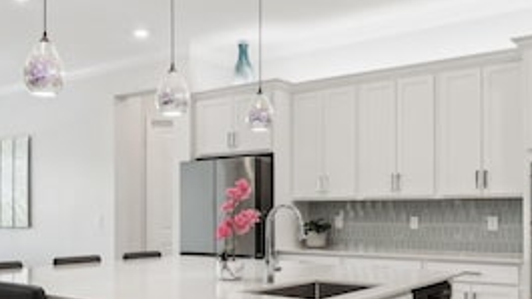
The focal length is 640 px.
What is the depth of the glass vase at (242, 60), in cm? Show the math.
Edges: (244, 40), (244, 80)
True size ≈ 36.6 cm
Size in the image = 80 - 40 = 40 px
Distance from the camera = focal length × true size / size in the image = 640 × 36.6 / 40 = 585.6 cm
